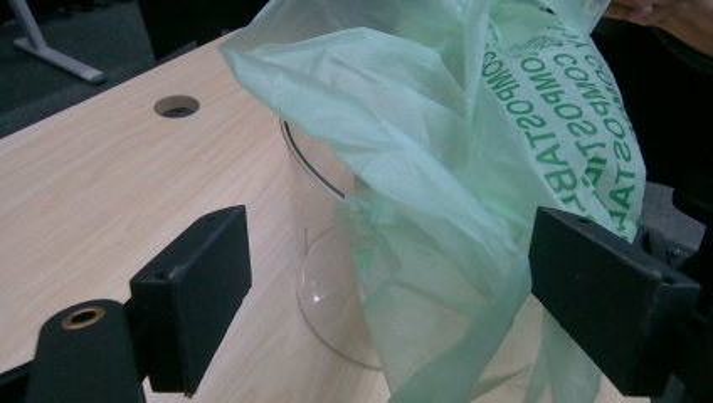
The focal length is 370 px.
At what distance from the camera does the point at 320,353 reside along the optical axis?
0.255m

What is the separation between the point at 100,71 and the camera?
5.360 feet

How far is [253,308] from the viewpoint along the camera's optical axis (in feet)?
0.890

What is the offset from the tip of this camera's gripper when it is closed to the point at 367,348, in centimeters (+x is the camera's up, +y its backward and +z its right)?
(-9.8, -14.9, -0.2)

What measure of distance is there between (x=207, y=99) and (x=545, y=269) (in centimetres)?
44.9

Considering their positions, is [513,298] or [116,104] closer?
[513,298]

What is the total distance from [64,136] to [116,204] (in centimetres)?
11.9

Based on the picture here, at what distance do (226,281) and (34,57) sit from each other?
7.222 ft

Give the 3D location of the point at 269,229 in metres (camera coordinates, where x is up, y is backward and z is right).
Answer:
(-0.024, -0.324, -0.077)

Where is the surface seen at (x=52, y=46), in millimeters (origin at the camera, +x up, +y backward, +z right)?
(740, -1719, -1440)

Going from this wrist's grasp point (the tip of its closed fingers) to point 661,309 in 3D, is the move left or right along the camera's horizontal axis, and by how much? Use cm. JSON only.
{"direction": "right", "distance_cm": 4.1}

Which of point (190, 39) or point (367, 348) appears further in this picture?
point (190, 39)

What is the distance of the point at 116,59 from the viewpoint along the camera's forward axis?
171.7 centimetres

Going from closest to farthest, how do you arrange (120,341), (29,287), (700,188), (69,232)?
(120,341) < (29,287) < (69,232) < (700,188)

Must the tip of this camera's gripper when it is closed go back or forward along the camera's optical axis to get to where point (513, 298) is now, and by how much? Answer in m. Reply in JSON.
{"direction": "back", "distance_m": 0.022}

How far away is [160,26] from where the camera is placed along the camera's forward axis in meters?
1.344

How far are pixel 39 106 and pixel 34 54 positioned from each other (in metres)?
0.410

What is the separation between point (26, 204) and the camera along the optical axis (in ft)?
1.002

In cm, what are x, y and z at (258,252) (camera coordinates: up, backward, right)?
(-4.3, -30.6, -8.3)

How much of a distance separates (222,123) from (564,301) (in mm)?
408

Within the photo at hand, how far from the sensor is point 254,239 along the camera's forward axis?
0.315m

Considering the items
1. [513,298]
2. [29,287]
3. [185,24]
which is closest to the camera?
[513,298]

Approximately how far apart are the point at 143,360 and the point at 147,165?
1.112 ft

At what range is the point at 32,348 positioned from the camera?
0.232 m

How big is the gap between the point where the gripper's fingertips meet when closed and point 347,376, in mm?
175

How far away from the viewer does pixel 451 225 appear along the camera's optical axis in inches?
3.67

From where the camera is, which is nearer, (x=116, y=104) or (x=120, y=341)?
(x=120, y=341)
